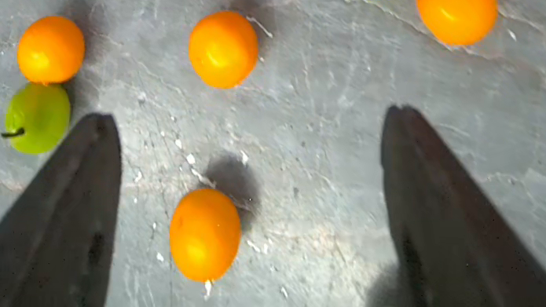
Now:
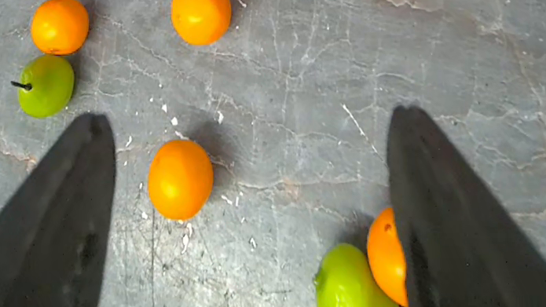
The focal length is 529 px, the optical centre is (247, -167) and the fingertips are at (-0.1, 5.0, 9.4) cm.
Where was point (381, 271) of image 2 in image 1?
out of view
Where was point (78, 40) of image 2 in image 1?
[73, 67]
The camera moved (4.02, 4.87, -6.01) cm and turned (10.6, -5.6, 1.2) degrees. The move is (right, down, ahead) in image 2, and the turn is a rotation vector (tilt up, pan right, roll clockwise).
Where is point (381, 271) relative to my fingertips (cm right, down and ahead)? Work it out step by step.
Match in image 1: out of view, so can't triangulate
Depth by eye ≈ 21.4 cm
Right of the camera ≈ 5.5 cm
Down from the camera ≈ 16.6 cm
From the fingertips = (right, down, depth) - fingertips = (5.5, 16.6, 21.4) - (-0.1, 5.0, 9.4) = (5.6, 11.6, 12.0) cm
Between the fingers? no
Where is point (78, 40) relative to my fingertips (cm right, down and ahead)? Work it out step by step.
Match in image 1: (73, 67)
Lens distortion: small
With the camera's turn undone = (73, 67) rotated by (-10.6, 5.6, -1.2) degrees = (120, 191)
Shift in y = 191 - 40 = 151 px
Pixels from centre = 191 - (-167) = 358 px
Depth = (focal length × move down - pixels from centre × move ahead) / shift = (529 × 4.87 - 358 × (-6.01)) / 151 = (2576.23 - (-2151.58)) / 151 = 4727.81 / 151 = 31.3 cm
Right of the camera ≈ -10.0 cm
Down from the camera ≈ 11.5 cm
From the fingertips = (right, down, depth) - fingertips = (-10.0, 11.5, 31.3) - (-0.1, 5.0, 9.4) = (-9.9, 6.5, 21.9) cm
Between the fingers? no
